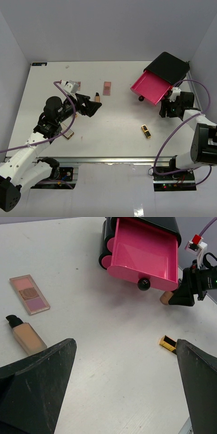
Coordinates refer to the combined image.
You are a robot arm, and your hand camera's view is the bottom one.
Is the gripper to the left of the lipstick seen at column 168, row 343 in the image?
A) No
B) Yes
B) Yes
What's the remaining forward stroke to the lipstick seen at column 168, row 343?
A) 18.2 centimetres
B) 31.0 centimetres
A) 18.2 centimetres
